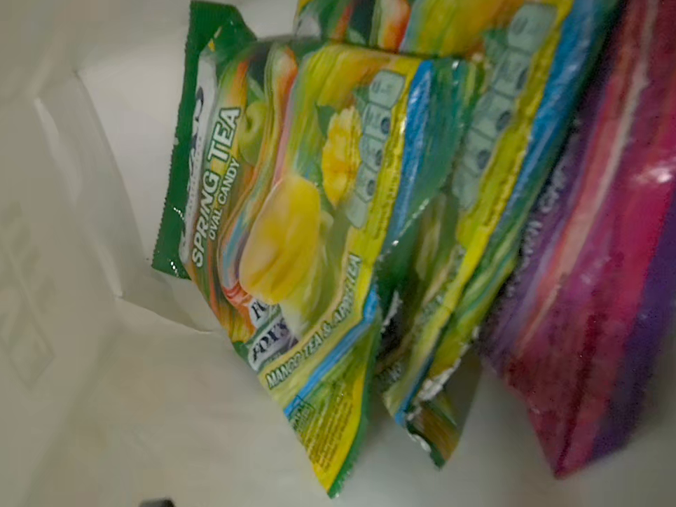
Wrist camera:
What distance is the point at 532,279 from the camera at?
145 millimeters.

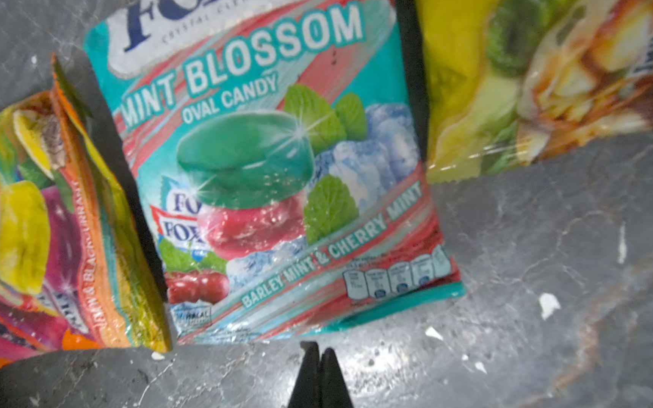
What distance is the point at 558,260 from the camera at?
106 millimeters.

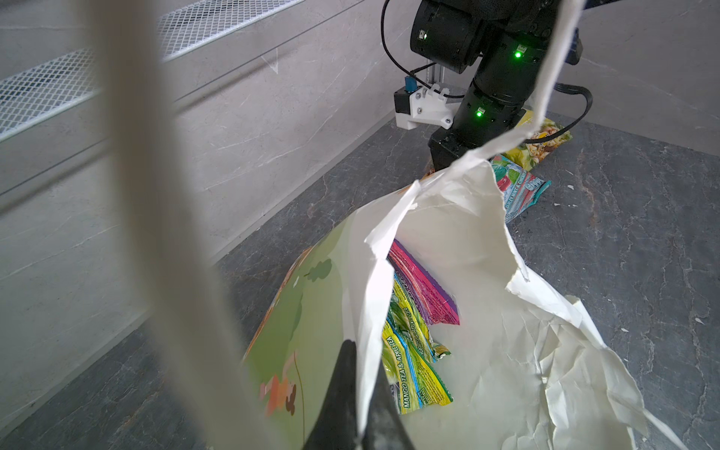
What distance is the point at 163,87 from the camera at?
322 millimeters.

